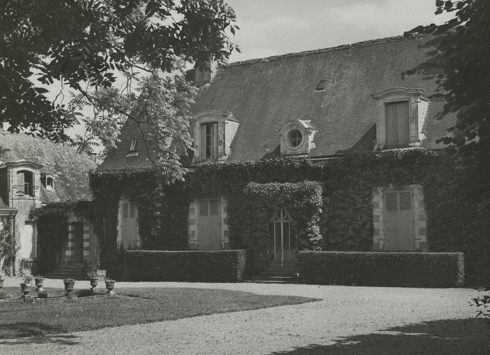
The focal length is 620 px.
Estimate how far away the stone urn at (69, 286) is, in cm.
1362.5
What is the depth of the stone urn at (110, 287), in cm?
1385.2
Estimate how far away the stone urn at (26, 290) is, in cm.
1335.9
